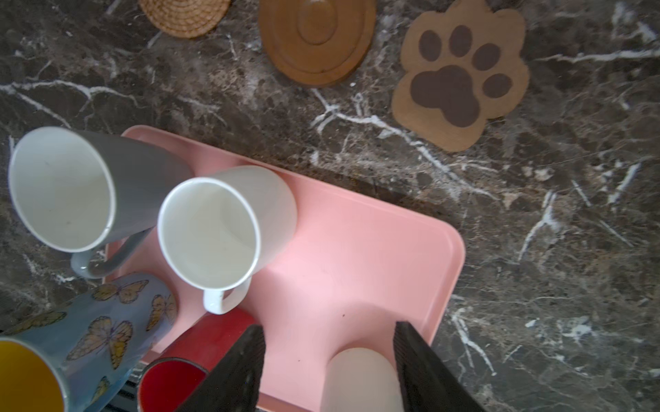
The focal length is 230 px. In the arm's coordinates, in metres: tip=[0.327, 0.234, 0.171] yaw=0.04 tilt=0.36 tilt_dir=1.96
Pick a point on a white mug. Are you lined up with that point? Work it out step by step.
White mug: at (241, 192)
Going straight down, the gripper lands at: (345, 234)
Error right in the picture ≈ -0.069 m
Error up in the picture ≈ 0.049 m
Picture right, in the arm's axes = (cos(yaw), sin(yaw)) = (cos(0.04), sin(0.04)) = (0.999, 0.040)
Picture up, in the arm's axes = (-sin(yaw), cos(yaw)) = (-0.040, 0.999)
Move = error right × picture right + error up × picture up = -0.069 × (0.999, 0.040) + 0.049 × (-0.040, 0.999) = (-0.071, 0.046) m
Target = tip + move = (0.327, 0.234) + (-0.071, 0.046) = (0.256, 0.280) m
Distance to move = √((-0.071)² + 0.046²) = 0.085 m
Lined up (within 0.02 m)? 0.085 ≥ 0.02, so no
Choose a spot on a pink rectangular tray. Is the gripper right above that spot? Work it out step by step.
Pink rectangular tray: at (367, 266)
Going straight down, the gripper lands at: (345, 234)
Error right in the picture ≈ 0.024 m
Error up in the picture ≈ -0.034 m
Picture right, in the arm's axes = (cos(yaw), sin(yaw)) = (cos(0.04), sin(0.04)) = (0.999, 0.040)
Picture up, in the arm's axes = (-sin(yaw), cos(yaw)) = (-0.040, 0.999)
Move = error right × picture right + error up × picture up = 0.024 × (0.999, 0.040) + (-0.034) × (-0.040, 0.999) = (0.025, -0.033) m
Target = tip + move = (0.327, 0.234) + (0.025, -0.033) = (0.352, 0.201) m
Distance to move = √(0.025² + (-0.033)²) = 0.041 m
Lined up (within 0.02 m)? 0.041 ≥ 0.02, so no
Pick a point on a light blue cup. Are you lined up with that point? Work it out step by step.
Light blue cup: at (92, 338)
Going straight down, the gripper lands at: (345, 234)
Error right in the picture ≈ -0.208 m
Error up in the picture ≈ -0.067 m
Picture right, in the arm's axes = (cos(yaw), sin(yaw)) = (cos(0.04), sin(0.04)) = (0.999, 0.040)
Picture up, in the arm's axes = (-sin(yaw), cos(yaw)) = (-0.040, 0.999)
Move = error right × picture right + error up × picture up = -0.208 × (0.999, 0.040) + (-0.067) × (-0.040, 0.999) = (-0.205, -0.075) m
Target = tip + move = (0.327, 0.234) + (-0.205, -0.075) = (0.122, 0.159) m
Distance to move = √((-0.205)² + (-0.075)²) = 0.218 m
Lined up (within 0.02 m)? 0.218 ≥ 0.02, so no
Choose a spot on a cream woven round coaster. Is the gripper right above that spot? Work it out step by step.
Cream woven round coaster: at (184, 18)
Going straight down, the gripper lands at: (345, 234)
Error right in the picture ≈ -0.161 m
Error up in the picture ≈ 0.206 m
Picture right, in the arm's axes = (cos(yaw), sin(yaw)) = (cos(0.04), sin(0.04)) = (0.999, 0.040)
Picture up, in the arm's axes = (-sin(yaw), cos(yaw)) = (-0.040, 0.999)
Move = error right × picture right + error up × picture up = -0.161 × (0.999, 0.040) + 0.206 × (-0.040, 0.999) = (-0.169, 0.199) m
Target = tip + move = (0.327, 0.234) + (-0.169, 0.199) = (0.158, 0.433) m
Distance to move = √((-0.169)² + 0.199²) = 0.261 m
Lined up (within 0.02 m)? 0.261 ≥ 0.02, so no
